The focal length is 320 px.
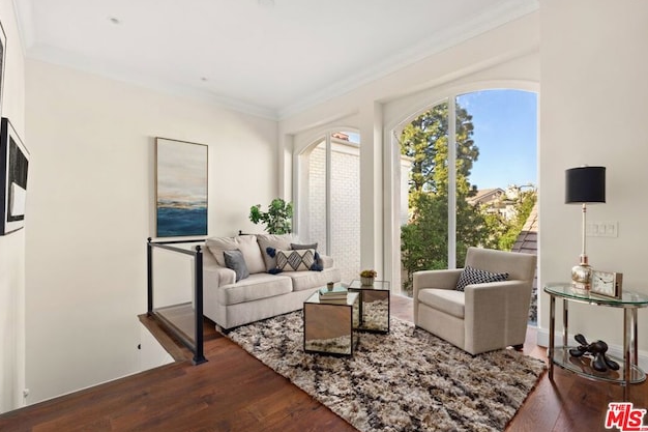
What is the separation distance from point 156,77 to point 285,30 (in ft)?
6.93

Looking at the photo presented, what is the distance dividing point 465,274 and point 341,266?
2.55 meters

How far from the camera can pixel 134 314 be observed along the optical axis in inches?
164

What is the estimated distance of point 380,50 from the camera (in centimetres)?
368

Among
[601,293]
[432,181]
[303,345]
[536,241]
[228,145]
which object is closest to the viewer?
[601,293]

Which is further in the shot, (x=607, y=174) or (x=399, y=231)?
(x=399, y=231)

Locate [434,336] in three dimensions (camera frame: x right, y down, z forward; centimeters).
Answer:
(101, 110, 291)

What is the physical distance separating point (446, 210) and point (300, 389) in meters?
2.65

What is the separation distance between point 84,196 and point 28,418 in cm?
271

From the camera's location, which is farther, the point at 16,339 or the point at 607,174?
the point at 16,339

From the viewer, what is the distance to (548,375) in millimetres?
2254

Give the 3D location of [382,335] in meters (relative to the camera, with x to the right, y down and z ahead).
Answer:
(0.55, 1.12, 2.99)

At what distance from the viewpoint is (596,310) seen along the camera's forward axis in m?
2.48

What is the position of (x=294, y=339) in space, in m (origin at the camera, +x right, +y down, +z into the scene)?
(-0.27, 1.13, 2.91)

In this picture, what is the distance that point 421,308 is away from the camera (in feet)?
9.96

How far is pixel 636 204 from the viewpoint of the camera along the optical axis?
7.58 ft

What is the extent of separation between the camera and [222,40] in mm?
3420

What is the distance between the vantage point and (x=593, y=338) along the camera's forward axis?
2499 millimetres

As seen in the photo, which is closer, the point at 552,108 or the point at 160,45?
the point at 552,108

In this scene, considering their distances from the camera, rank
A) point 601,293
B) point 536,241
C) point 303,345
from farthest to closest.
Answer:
point 536,241 > point 303,345 > point 601,293

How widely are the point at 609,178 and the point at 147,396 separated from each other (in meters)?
3.65

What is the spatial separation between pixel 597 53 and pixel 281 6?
2625mm

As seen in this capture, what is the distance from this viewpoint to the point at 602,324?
246 centimetres
